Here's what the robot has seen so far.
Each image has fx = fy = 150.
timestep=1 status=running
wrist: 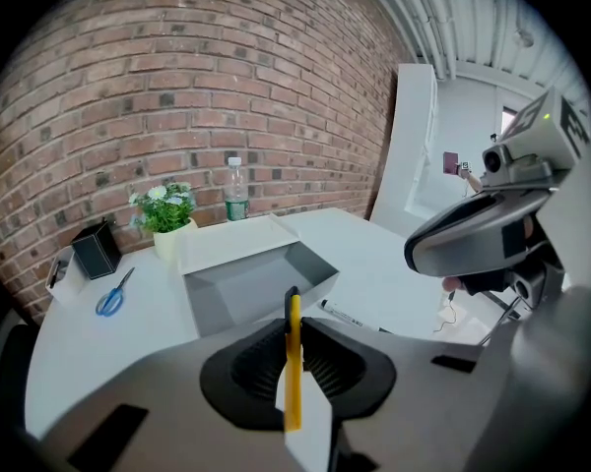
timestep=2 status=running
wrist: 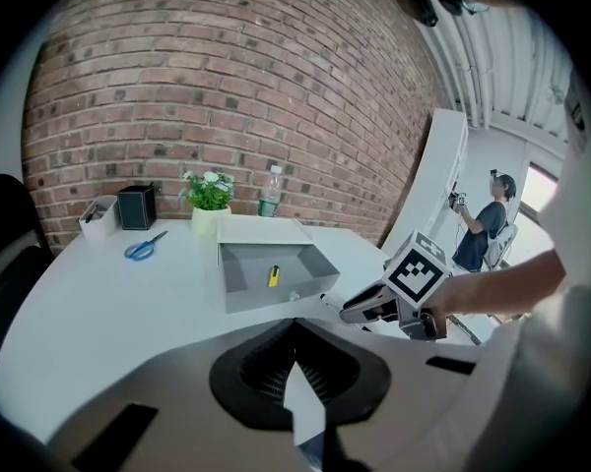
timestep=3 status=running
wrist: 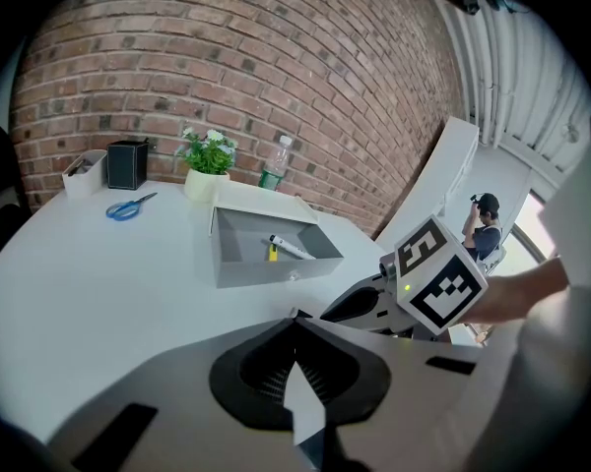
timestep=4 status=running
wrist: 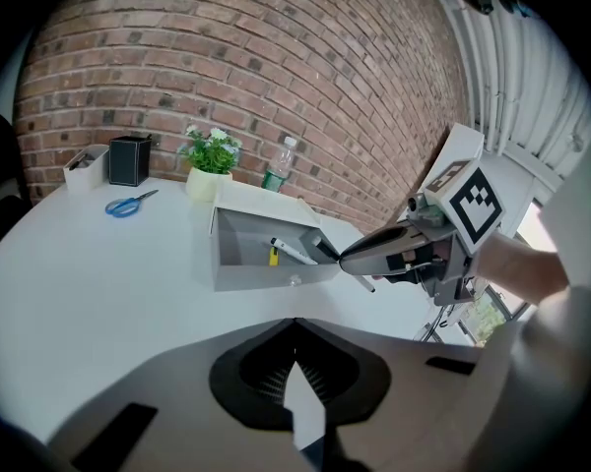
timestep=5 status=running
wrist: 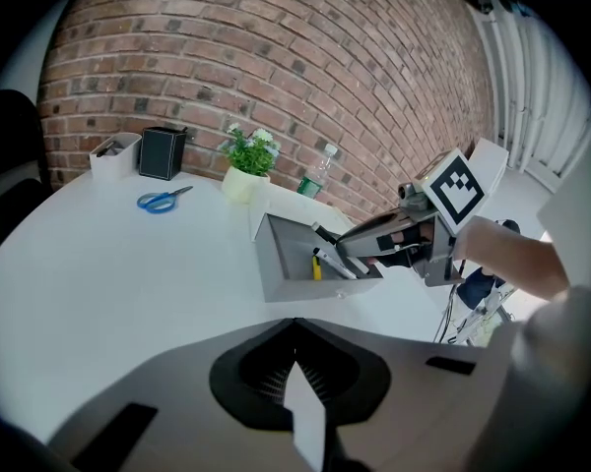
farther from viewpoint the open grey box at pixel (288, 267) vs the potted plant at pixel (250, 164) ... the potted plant
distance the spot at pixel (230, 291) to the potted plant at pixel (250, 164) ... 0.30 meters
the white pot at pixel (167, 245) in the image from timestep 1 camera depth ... 0.29 meters
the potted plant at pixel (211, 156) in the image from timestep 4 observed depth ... 0.31 meters
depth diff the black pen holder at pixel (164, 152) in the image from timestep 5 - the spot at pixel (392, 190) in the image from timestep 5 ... -0.48 meters
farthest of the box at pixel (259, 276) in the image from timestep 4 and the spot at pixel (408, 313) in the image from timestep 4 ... the spot at pixel (408, 313) in the image from timestep 4
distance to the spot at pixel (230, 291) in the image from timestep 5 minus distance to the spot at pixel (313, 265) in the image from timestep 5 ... -0.10 meters
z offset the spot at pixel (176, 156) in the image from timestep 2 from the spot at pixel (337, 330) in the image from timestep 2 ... 0.28 meters
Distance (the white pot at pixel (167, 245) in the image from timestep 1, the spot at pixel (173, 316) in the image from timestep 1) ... 0.18 meters
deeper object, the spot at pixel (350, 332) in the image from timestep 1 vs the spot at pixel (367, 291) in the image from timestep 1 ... the spot at pixel (367, 291) in the image from timestep 1
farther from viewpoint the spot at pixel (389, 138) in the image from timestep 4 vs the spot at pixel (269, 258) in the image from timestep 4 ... the spot at pixel (389, 138) in the image from timestep 4
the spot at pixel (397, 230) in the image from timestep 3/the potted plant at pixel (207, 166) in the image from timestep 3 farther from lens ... the spot at pixel (397, 230) in the image from timestep 3
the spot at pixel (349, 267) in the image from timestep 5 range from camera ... 0.34 meters
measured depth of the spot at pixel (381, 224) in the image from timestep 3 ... 1.28 meters
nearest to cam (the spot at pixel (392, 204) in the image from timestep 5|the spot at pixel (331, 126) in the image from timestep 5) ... the spot at pixel (331, 126) in the image from timestep 5
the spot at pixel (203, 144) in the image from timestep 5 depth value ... 0.35 meters
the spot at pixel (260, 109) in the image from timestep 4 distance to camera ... 0.37 meters
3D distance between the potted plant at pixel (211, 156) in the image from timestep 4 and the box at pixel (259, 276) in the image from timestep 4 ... 0.32 meters
